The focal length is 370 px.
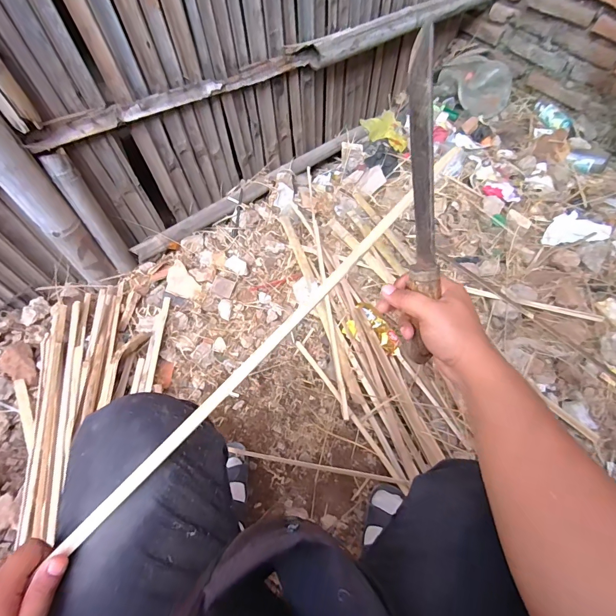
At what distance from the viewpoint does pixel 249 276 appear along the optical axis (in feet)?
3.148

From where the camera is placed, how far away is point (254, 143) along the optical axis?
3.356 feet

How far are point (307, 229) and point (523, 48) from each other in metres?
1.034

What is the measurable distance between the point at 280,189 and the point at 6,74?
0.642 meters

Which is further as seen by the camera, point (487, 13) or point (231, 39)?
point (487, 13)

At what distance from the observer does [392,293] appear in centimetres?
39.6

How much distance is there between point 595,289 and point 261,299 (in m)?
0.870

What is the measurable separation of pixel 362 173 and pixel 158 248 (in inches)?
25.97

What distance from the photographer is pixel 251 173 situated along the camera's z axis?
42.21 inches

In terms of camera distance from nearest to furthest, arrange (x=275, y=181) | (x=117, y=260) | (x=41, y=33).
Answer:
(x=41, y=33) < (x=117, y=260) < (x=275, y=181)

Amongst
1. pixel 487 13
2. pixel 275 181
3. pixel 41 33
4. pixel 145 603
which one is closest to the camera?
pixel 145 603

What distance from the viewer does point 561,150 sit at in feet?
3.893

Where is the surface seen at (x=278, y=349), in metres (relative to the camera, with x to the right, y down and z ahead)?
(-0.075, 0.104, 0.914)

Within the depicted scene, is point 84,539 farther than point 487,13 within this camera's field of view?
No

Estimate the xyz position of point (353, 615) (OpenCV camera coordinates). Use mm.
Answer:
(38, 261, 311)

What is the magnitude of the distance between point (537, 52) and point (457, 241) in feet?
2.599

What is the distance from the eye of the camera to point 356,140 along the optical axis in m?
1.238

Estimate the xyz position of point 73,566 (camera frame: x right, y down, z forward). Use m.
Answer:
(-0.225, 0.247, 0.351)

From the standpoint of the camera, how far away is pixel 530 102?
128.6cm

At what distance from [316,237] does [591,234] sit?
0.777m

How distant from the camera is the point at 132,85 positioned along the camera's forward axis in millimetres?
744

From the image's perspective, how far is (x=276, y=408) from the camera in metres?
0.844

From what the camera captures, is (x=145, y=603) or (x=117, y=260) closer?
(x=145, y=603)
